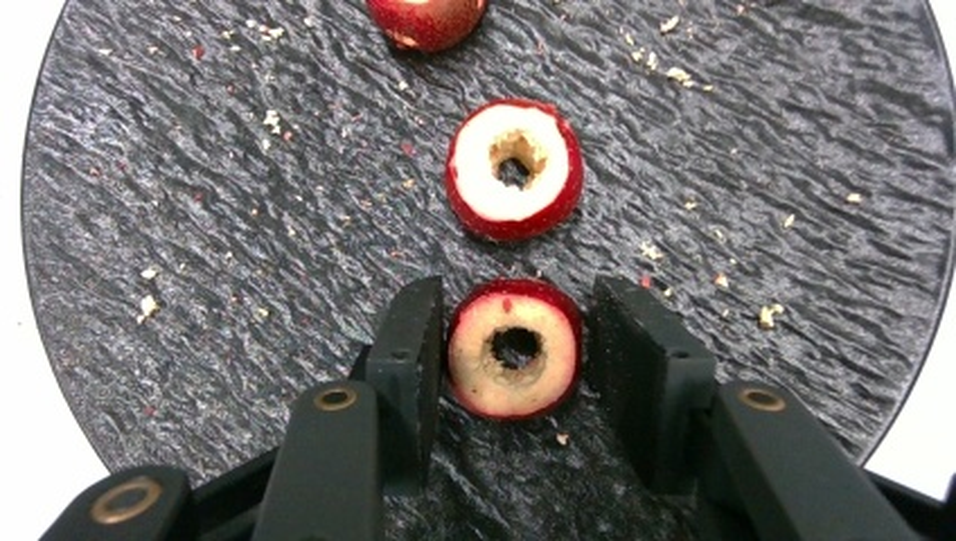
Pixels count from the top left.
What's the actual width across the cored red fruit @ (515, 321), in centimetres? 2.5 centimetres
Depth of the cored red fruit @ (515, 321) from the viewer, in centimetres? Looks like 10.0 centimetres.
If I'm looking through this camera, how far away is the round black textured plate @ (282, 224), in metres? Depth: 0.127 metres.
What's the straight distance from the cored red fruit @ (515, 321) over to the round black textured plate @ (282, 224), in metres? roughly 0.068 metres
